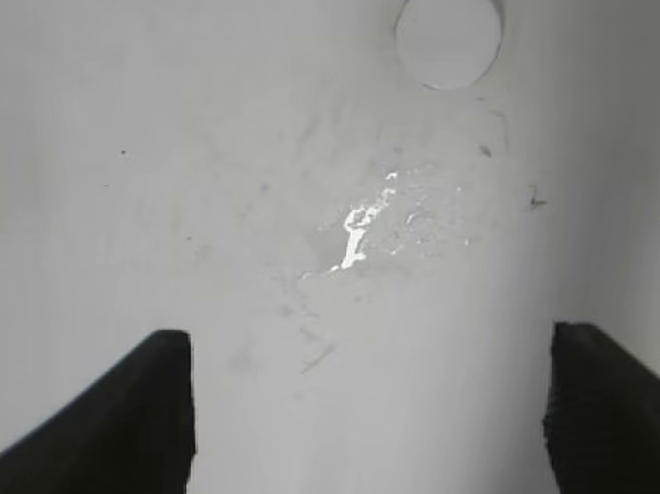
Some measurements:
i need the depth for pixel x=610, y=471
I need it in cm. 9.4 cm.
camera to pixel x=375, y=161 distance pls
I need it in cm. 29.5 cm.
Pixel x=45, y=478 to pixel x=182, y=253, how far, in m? 0.245 m.
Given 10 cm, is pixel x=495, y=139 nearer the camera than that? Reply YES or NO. NO.
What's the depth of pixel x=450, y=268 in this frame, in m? 0.301 m.
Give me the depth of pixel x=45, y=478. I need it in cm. 8.0 cm.
